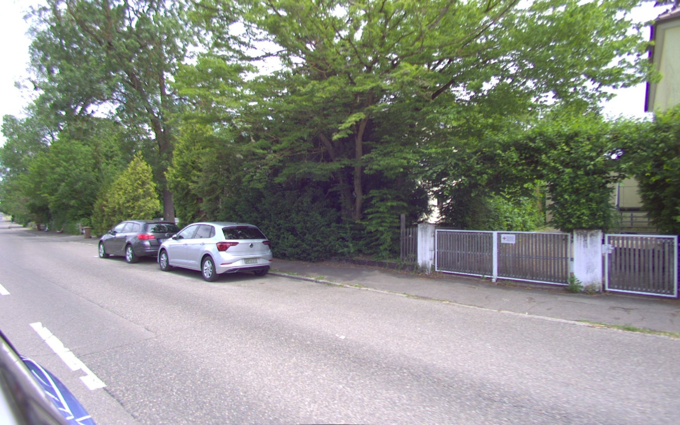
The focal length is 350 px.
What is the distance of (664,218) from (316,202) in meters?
9.62

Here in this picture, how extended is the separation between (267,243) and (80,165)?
35.3m

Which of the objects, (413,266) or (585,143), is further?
(413,266)

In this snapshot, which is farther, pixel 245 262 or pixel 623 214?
pixel 245 262

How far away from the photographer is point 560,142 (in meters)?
7.17

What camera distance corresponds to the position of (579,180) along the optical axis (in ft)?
22.5

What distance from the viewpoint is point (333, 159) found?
12145 millimetres

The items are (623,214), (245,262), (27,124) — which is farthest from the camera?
(27,124)

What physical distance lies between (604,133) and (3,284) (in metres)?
13.1

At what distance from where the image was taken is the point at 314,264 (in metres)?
11.0

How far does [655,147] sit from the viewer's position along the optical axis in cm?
641

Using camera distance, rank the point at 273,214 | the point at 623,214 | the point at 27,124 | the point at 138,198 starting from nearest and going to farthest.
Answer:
the point at 623,214, the point at 273,214, the point at 138,198, the point at 27,124

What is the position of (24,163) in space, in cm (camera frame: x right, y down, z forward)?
(-3246, -486, 3693)

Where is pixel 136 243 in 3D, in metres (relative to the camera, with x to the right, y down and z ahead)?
(-6.67, 1.04, 11.90)

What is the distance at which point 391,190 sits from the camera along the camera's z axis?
1233cm

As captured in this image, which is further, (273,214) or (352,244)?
(273,214)

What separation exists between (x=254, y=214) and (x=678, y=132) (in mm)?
11127

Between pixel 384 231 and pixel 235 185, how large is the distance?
25.3 ft

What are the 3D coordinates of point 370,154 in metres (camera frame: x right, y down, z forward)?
(1.18, -1.82, 11.69)

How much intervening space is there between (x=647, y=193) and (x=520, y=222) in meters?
6.01

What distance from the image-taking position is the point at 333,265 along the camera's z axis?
10.8 metres

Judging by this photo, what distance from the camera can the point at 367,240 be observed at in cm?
1089

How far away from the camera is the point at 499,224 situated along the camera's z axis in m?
12.8
